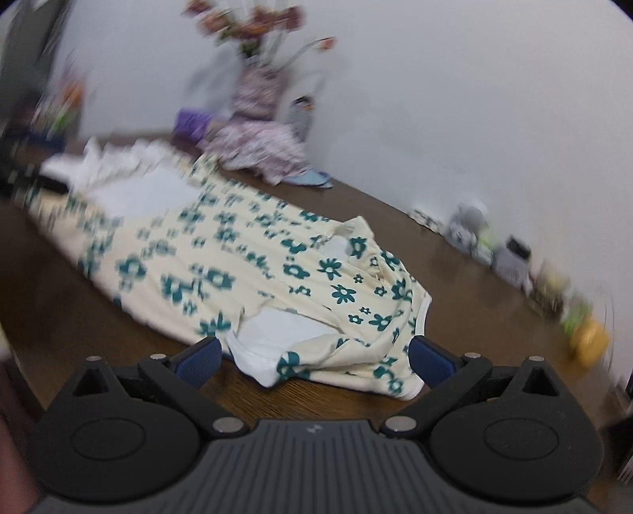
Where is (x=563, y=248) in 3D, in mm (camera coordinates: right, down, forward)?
(694, -50, 614)

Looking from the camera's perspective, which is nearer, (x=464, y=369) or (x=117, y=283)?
(x=464, y=369)

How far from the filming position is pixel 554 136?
1.740 feet

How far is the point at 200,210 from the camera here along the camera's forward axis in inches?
14.09

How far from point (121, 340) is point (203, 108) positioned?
1012mm

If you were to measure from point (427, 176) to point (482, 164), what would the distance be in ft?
0.516

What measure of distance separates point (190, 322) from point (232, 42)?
3.358 feet

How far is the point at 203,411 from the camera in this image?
0.196 ft

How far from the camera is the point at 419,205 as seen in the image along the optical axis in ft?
2.483

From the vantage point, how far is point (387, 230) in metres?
0.575

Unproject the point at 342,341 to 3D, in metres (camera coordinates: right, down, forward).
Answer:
(0.019, 0.054, 0.210)

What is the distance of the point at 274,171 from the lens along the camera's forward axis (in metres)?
0.564

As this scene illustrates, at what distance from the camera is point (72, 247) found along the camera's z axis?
20.8 centimetres

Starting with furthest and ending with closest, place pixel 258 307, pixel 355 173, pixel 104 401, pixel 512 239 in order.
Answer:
pixel 355 173, pixel 512 239, pixel 258 307, pixel 104 401

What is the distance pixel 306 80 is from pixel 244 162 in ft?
1.304

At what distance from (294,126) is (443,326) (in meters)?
0.648

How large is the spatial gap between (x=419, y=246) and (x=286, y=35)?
2.473 ft

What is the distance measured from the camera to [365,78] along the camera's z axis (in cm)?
68.6

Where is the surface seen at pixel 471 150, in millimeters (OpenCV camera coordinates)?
(404, -302, 652)

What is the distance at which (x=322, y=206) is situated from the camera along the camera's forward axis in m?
0.551

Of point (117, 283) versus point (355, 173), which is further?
point (355, 173)

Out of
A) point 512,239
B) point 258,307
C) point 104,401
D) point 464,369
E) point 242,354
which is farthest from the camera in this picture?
point 512,239
